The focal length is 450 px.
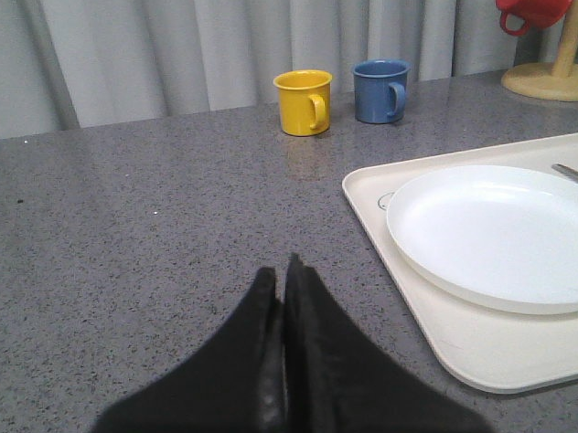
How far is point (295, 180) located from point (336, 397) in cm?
43.7

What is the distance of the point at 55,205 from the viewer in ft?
1.614

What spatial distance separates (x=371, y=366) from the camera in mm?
74

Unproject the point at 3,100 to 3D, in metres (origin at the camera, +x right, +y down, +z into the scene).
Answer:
(-0.411, -0.168, 0.644)

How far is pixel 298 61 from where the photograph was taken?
69.5cm

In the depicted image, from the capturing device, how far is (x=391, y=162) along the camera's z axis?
0.512 m

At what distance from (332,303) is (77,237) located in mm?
397

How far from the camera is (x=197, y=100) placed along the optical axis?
0.711 metres

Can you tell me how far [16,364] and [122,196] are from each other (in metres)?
0.221

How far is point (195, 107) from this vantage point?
2.348ft

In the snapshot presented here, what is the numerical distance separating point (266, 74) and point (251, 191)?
301 mm

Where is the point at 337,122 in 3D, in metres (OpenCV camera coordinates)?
(0.067, -0.132, 0.624)

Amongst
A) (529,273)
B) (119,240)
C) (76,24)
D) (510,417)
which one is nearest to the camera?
(510,417)

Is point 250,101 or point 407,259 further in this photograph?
point 250,101

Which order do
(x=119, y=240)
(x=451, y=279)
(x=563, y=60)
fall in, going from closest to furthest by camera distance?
1. (x=451, y=279)
2. (x=119, y=240)
3. (x=563, y=60)

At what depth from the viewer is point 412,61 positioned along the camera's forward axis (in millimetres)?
736

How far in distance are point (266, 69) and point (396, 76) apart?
228 mm

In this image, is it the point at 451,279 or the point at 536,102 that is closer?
the point at 451,279

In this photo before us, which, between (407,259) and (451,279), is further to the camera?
(407,259)

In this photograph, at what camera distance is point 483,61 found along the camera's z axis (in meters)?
0.744

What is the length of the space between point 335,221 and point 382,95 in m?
0.242

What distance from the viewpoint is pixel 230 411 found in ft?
0.196

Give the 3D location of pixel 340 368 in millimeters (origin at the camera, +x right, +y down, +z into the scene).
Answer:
(8, 24, 72)
